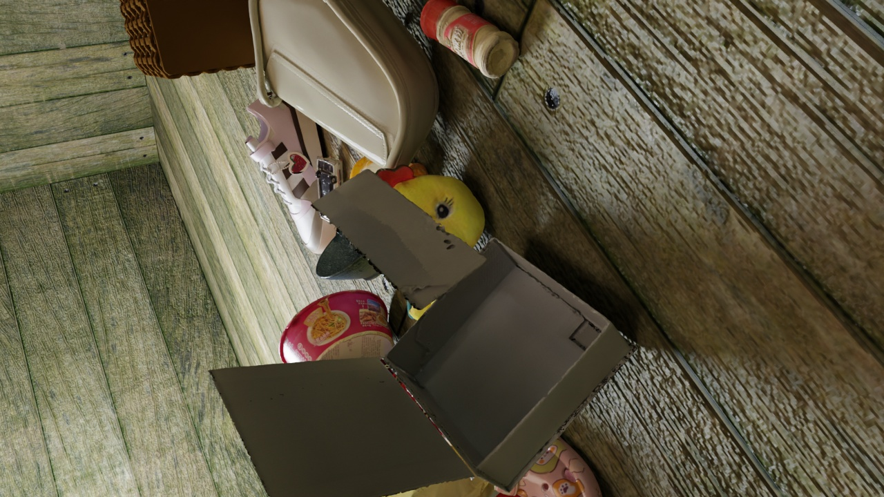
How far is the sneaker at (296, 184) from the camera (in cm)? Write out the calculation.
Edge pixels: (253, 102), (335, 235)
True size across the line of sight ≈ 26.3 cm
Size in the image = √((335 − 253)² + (235 − 102)²) = 156 px
Focal length ≈ 630 px
Distance = focal length × true size / size in the image = 630 × 26.3 / 156 = 106.2 cm
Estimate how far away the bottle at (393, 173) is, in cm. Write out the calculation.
Edge pixels: (352, 166), (426, 174)
True size across the line of sight ≈ 9.2 cm
Size in the image = √((426 − 352)² + (174 − 166)²) = 74 px
Distance = focal length × true size / size in the image = 630 × 9.2 / 74 = 78.3 cm
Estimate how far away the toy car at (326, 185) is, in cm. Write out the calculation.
Edge pixels: (327, 157), (329, 223)
True size across the line of sight ≈ 10.5 cm
Size in the image = √((329 − 327)² + (223 − 157)²) = 66 px
Distance = focal length × true size / size in the image = 630 × 10.5 / 66 = 100.2 cm
